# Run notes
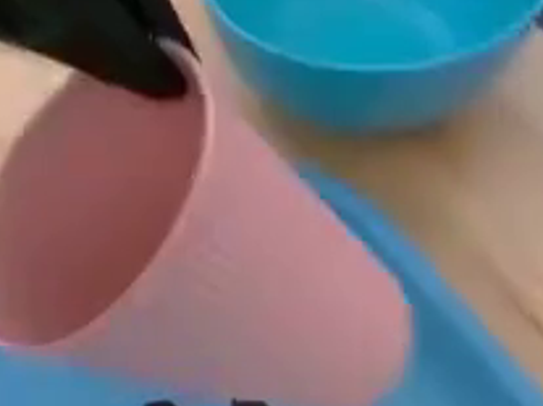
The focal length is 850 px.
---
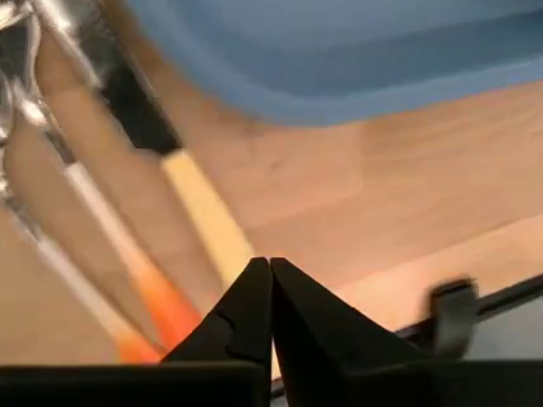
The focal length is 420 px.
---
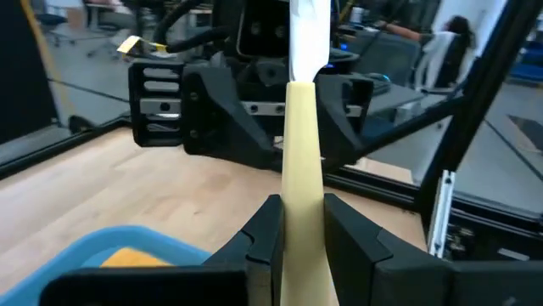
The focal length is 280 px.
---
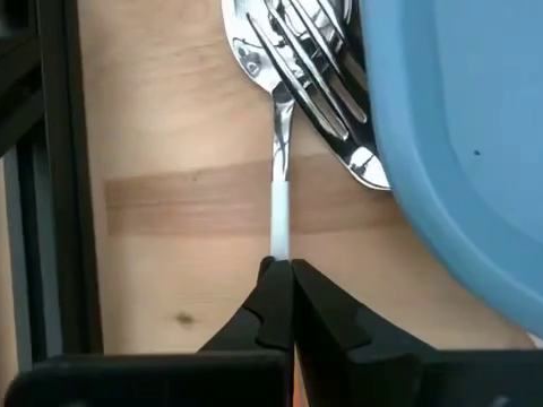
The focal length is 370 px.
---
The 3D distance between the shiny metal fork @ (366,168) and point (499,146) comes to 0.038 metres.
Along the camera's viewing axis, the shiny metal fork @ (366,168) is 0.118 metres out.
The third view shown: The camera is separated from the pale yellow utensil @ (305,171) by 0.104 metres.
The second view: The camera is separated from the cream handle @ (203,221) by 0.151 metres.
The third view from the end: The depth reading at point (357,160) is 0.173 metres.
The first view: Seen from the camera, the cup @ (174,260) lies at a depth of 0.178 metres.
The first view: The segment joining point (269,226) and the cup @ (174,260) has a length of 0.033 metres.
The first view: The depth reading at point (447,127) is 0.420 metres.
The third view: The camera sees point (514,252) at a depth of 0.507 metres.
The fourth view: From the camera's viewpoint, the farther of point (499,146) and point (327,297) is point (499,146).
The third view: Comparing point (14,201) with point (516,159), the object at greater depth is point (516,159).
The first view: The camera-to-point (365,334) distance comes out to 0.247 metres.
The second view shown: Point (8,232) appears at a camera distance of 0.127 metres.
